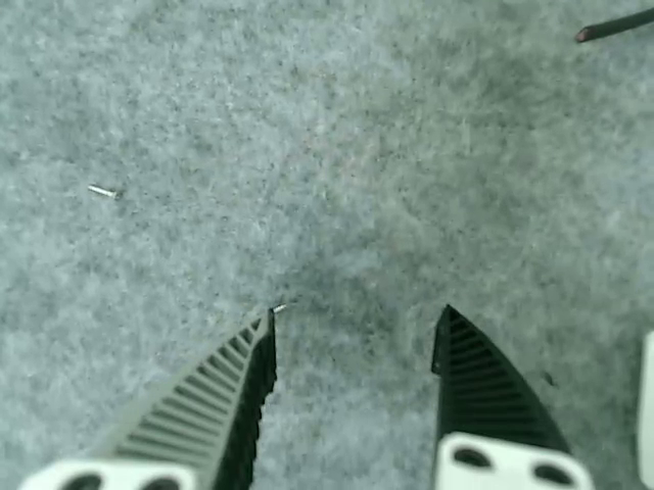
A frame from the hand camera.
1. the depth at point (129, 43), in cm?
11.7 centimetres
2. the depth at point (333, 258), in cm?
12.3 centimetres
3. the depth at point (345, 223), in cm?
12.3 centimetres
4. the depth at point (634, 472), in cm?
13.8 centimetres
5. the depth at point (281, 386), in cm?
12.6 centimetres
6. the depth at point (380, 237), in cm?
12.3 centimetres
